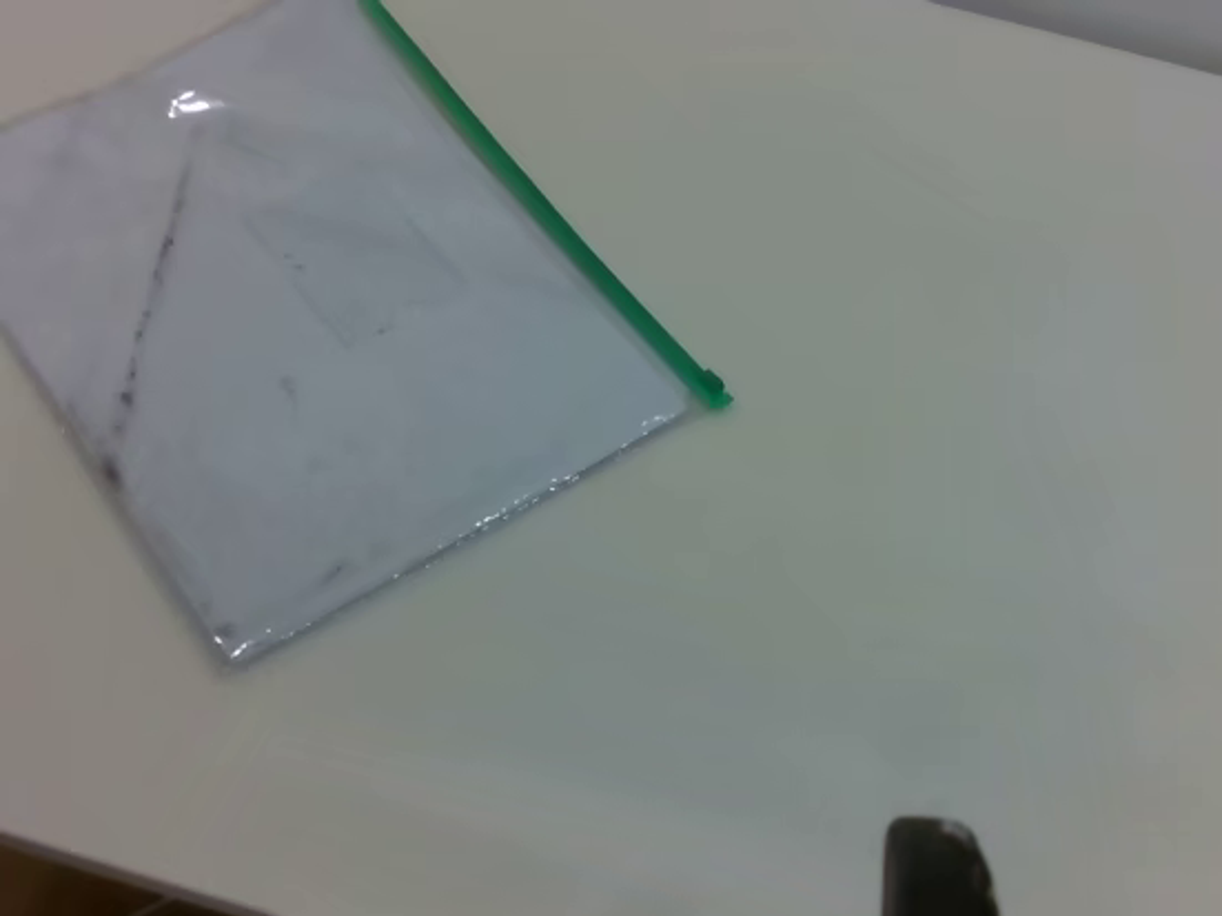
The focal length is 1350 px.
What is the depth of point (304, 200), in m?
0.624
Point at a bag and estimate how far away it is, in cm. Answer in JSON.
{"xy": [358, 333], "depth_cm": 58.6}
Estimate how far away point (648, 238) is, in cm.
63.3
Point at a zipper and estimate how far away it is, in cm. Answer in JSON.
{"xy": [557, 233], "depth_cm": 62.6}
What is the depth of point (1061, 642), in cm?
54.0
